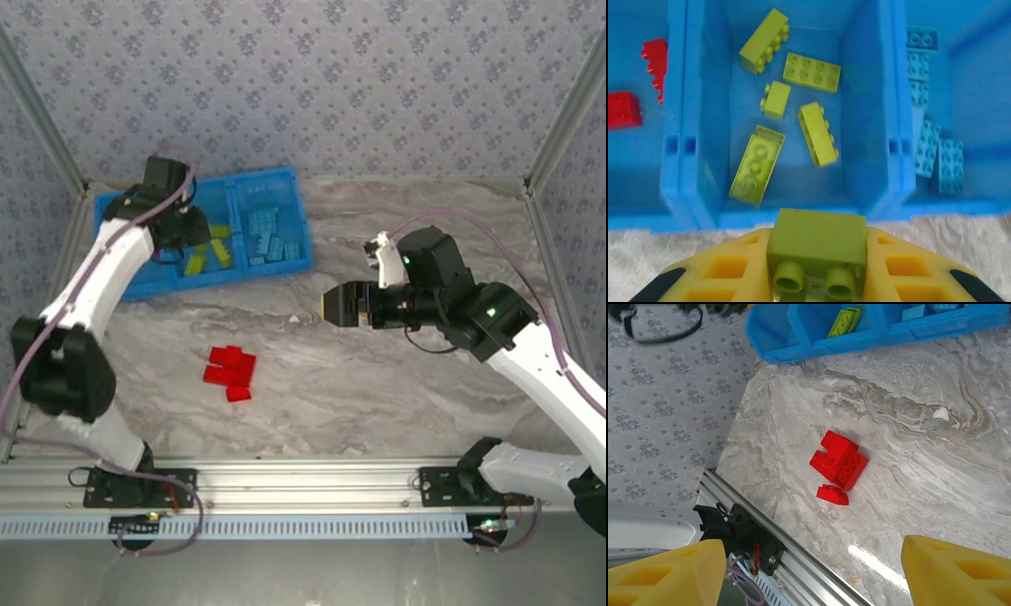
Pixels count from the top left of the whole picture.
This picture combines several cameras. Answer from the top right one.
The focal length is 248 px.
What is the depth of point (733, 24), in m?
0.27
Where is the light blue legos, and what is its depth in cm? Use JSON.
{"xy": [929, 148], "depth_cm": 28.9}
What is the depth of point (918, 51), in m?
0.30
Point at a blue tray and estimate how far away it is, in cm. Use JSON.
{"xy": [691, 206], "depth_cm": 16.8}
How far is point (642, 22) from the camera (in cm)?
26.5
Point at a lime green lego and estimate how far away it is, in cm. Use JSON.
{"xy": [817, 236], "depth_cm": 7.8}
